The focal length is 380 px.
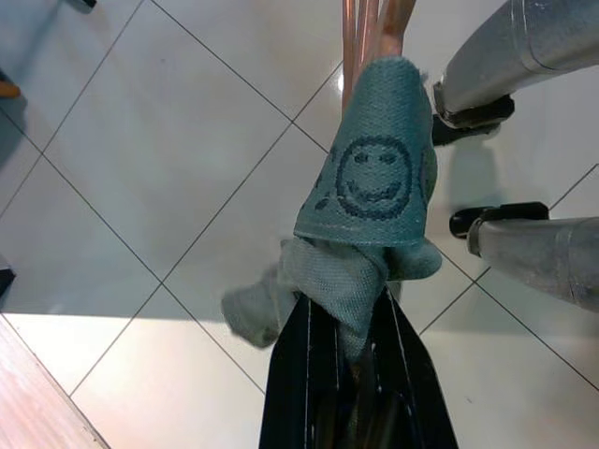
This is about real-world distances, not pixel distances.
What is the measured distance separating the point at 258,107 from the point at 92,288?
2.137ft

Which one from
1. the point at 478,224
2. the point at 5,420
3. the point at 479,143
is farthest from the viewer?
the point at 5,420

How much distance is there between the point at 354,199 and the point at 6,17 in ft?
4.555

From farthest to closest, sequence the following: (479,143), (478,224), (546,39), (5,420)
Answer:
(5,420)
(479,143)
(478,224)
(546,39)

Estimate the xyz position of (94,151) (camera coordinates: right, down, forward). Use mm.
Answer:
(-552, -191, 1001)

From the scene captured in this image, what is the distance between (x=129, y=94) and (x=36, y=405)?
35.02 inches

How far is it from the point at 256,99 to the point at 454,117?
48.8cm

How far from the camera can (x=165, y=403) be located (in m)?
0.965

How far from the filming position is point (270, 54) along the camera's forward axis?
91.6 centimetres

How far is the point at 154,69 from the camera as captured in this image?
3.204ft

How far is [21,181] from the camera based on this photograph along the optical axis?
1044 mm

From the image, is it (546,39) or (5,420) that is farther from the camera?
(5,420)

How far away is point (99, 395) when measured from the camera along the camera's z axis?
39.41 inches

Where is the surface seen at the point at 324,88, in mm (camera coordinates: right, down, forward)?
(51, -317, 891)

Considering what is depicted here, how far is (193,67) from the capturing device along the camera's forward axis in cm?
95.8

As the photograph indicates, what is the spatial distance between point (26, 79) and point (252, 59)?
645mm

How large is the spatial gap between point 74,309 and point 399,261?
3.767 feet

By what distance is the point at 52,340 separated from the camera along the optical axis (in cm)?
102.9

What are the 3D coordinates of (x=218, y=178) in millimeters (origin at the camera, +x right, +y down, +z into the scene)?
(-209, -111, 942)

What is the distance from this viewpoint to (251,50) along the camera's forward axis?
925mm

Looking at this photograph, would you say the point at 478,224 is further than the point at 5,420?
No

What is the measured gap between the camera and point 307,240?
0.087 meters

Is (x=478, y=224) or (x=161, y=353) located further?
(x=161, y=353)
